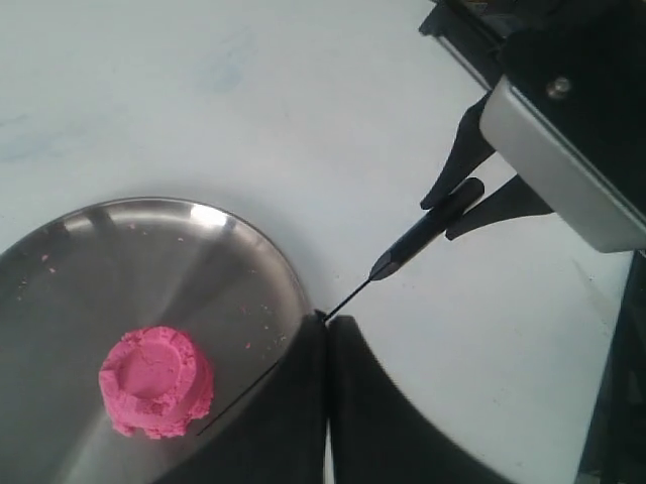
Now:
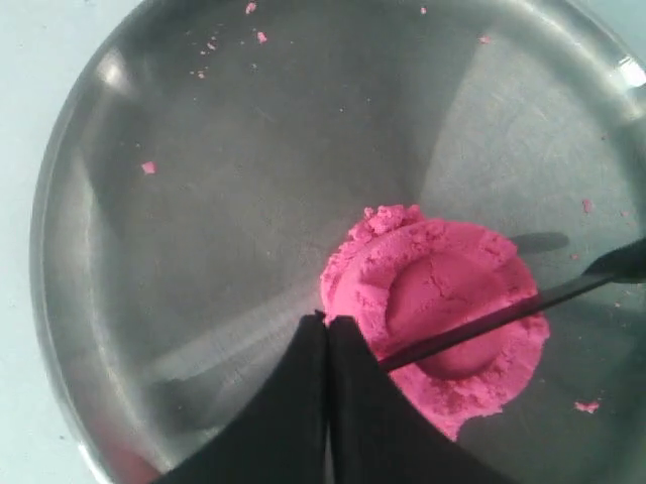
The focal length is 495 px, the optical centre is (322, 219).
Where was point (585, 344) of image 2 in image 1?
[253, 364]
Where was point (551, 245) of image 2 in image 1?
[228, 321]
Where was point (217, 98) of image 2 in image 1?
[32, 307]
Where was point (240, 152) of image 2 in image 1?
[49, 330]
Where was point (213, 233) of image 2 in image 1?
[39, 375]
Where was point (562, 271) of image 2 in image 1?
[235, 332]
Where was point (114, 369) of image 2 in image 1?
out of view
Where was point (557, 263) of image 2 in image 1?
[232, 329]
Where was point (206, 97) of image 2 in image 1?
[26, 308]
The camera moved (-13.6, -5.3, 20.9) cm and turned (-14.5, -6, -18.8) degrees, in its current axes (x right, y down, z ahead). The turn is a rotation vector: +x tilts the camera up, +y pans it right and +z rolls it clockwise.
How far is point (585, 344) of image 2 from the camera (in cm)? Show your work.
In image 1: (253, 364)
Lens distortion: small
Corrected for the turn = (253, 364) rotated by (14.5, 6, 18.8) degrees = (285, 216)
Shift in x = 285 − 585 = -300 px
Pixels from centre = 285 − 322 = -37 px
Depth = (focal length × move right − pixels from centre × move ahead) / shift = (495 × (-13.6) − (-37) × 20.9) / (-300) = (-6732 − (-773.3)) / (-300) = -5958.7 / (-300) = 19.9 cm
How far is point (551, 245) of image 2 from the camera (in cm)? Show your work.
In image 1: (228, 321)
Lens distortion: small
Corrected for the turn = (228, 321) rotated by (14.5, 6, 18.8) degrees = (274, 170)
Shift in x = 274 − 551 = -277 px
Pixels from centre = 274 − 322 = -48 px
Depth = (focal length × move right − pixels from centre × move ahead) / shift = (495 × (-13.6) − (-48) × 20.9) / (-277) = (-6732 − (-1003.2)) / (-277) = -5728.8 / (-277) = 20.7 cm
